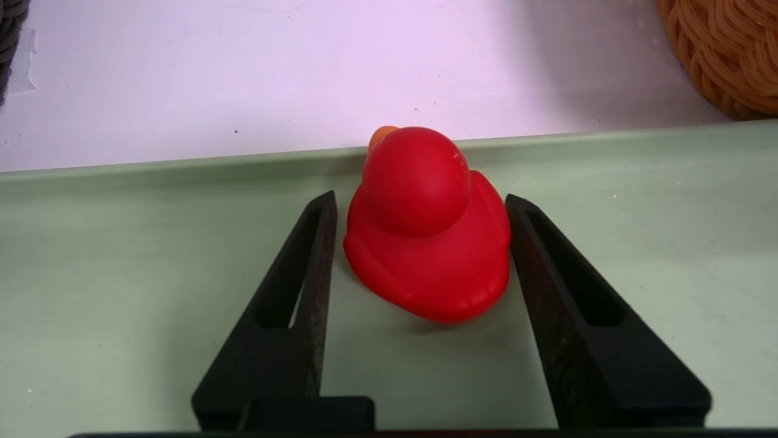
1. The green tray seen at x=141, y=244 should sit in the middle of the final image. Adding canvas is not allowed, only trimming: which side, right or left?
right
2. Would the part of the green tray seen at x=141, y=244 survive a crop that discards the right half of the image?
yes
